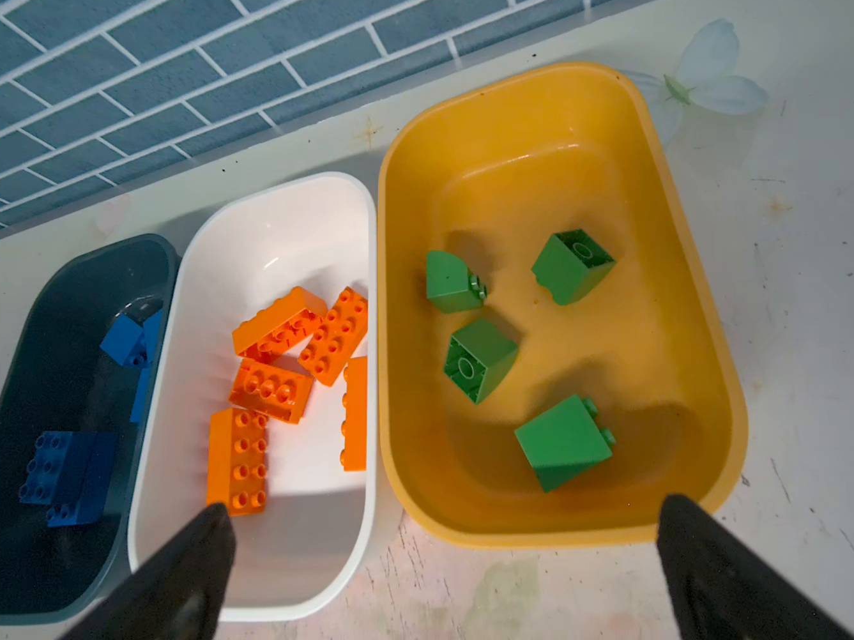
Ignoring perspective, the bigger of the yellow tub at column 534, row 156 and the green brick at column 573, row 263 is the yellow tub.
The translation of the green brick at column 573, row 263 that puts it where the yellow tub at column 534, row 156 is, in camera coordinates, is 0.7 centimeters left, 7.5 centimeters up and 6.7 centimeters forward.
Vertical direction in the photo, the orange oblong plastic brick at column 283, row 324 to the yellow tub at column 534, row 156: up.
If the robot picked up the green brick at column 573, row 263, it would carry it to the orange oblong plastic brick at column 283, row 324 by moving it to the left in the frame.
